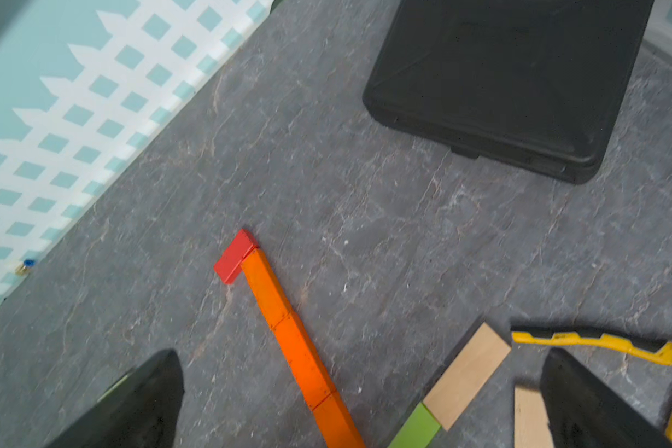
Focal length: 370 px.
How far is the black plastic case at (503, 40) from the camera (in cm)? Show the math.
Real span ≈ 23.4 cm
Edges: (397, 8), (629, 80)
Apparent span = √((629 − 397)² + (80 − 8)²) = 243 px
Distance = focal length × real span / apparent span = 370 × 23.4 / 243 = 35.6 cm
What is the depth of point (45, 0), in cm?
46.6
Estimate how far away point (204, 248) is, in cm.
51.9
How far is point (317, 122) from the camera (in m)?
0.500
